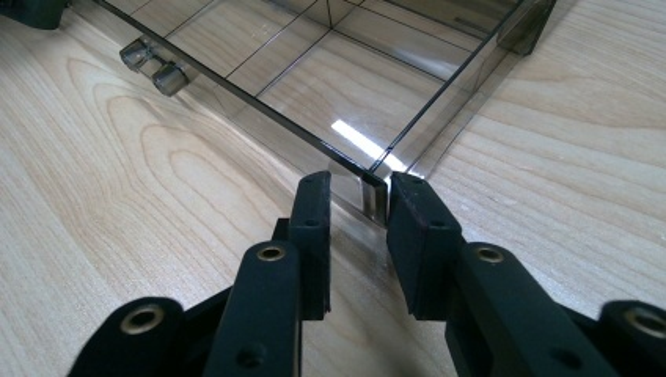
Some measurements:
The lid located at <314, 87> is at a depth of 0.147 metres.
Between point <346, 237> and point <399, 206>, the greater distance from the camera belongs to point <346, 237>.
Of point <409, 255> and point <602, 71>, the lower depth value goes to point <409, 255>.
